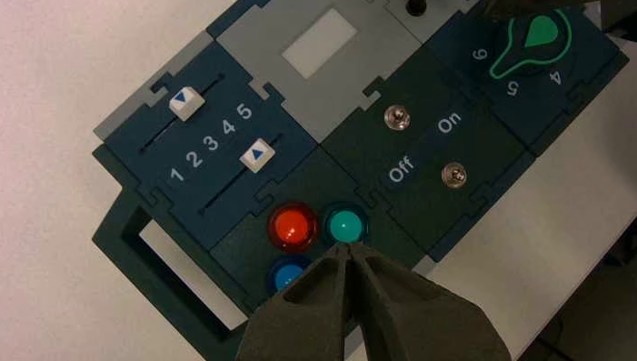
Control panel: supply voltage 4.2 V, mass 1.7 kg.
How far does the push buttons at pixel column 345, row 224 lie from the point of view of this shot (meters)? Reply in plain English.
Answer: 0.24 m or so.
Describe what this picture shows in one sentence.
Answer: A dark gripper reaches over a control panel made of interlocking tiles, with sliders, toggle switches, coloured buttons and a green dial, on a pale surface.
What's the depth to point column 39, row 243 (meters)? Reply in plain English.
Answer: 0.33 m, roughly.
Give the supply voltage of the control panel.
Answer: 4.2 V
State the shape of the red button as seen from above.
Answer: Round
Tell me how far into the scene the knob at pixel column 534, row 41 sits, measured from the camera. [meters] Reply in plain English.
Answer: I'd estimate 0.24 m.
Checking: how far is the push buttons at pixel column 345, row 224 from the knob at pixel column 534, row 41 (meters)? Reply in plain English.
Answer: It comes to 0.17 m.
